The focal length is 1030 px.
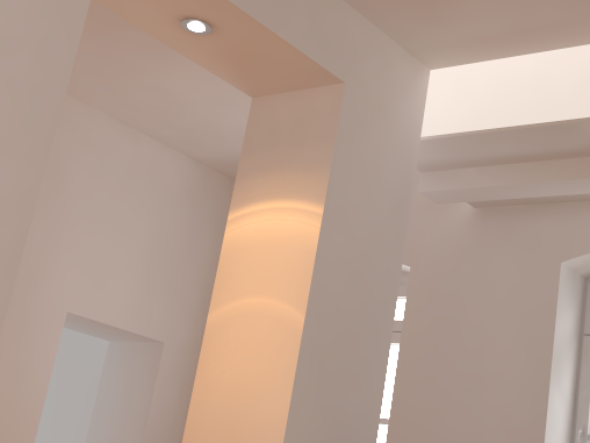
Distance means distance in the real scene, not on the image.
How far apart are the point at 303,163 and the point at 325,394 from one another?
3.70 feet

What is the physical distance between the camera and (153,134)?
24.8ft

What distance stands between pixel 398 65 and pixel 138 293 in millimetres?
2955

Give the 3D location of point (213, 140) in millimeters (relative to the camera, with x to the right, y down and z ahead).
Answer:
(-587, -588, 7470)

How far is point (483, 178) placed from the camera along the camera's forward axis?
5.92m

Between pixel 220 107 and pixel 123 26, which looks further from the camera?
pixel 220 107

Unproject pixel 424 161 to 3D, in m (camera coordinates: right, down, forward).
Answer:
(0.76, -0.36, 6.03)

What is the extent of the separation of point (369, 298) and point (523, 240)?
164 cm

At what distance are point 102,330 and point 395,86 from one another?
128 inches

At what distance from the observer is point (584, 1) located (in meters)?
4.71

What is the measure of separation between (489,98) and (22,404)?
12.0ft

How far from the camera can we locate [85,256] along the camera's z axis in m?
7.16

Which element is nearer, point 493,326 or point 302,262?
point 302,262

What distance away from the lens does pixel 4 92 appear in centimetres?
362

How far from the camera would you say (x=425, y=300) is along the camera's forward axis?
22.1 ft

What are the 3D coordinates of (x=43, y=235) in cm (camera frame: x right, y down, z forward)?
(-165, 9, 691)

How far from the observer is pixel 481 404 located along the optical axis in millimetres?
6232

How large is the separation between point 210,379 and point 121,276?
2.52m

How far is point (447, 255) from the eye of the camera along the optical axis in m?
6.73

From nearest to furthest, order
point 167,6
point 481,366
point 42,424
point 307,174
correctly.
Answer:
point 167,6
point 307,174
point 481,366
point 42,424

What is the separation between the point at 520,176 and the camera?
5764 mm

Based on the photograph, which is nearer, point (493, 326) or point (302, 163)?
point (302, 163)

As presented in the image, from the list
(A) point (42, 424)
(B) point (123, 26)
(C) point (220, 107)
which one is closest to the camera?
(B) point (123, 26)
